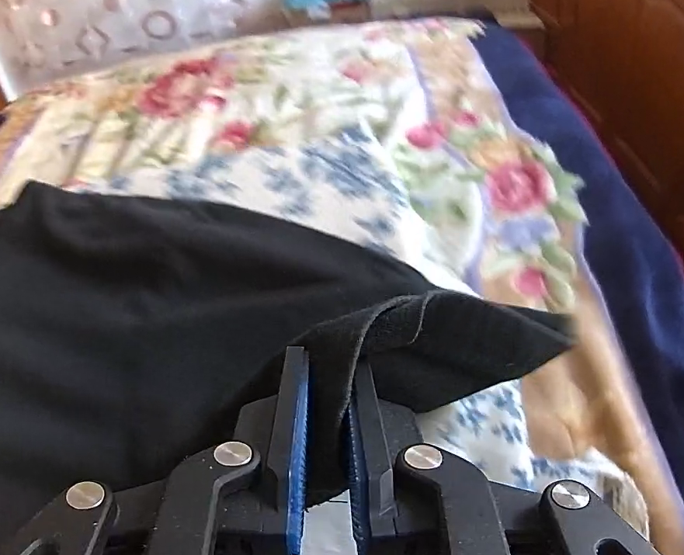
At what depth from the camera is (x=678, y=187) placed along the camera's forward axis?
1.037 metres

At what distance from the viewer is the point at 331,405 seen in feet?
0.327

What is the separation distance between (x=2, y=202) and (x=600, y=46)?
1703 mm

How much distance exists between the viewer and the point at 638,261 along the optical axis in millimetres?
515

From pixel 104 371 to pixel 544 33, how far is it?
77.18 inches

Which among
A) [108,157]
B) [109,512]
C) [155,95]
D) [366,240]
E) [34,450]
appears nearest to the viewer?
[109,512]

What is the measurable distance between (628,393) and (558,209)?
29.0 cm

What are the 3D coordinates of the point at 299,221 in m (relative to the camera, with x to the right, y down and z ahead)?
(-0.023, -0.029, 0.251)

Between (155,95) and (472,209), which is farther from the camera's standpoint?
(155,95)

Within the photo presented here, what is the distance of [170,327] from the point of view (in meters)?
0.194

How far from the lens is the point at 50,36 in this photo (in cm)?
162.0

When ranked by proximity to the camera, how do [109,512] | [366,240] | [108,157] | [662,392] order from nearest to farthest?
[109,512], [366,240], [662,392], [108,157]

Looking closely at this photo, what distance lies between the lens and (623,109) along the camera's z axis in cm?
122.0

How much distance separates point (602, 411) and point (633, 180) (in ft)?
3.801

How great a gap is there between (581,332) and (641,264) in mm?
143

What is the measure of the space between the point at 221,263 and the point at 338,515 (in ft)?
0.415

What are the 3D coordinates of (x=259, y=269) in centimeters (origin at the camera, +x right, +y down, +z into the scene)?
(-3.8, -0.3, 21.7)

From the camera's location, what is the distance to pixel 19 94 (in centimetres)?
179.3

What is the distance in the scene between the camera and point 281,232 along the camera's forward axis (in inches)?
9.29

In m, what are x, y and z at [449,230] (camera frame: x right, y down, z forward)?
(0.137, -0.059, 0.602)

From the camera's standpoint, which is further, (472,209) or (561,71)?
(561,71)

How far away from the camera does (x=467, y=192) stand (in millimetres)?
648

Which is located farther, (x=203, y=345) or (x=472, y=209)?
(x=472, y=209)
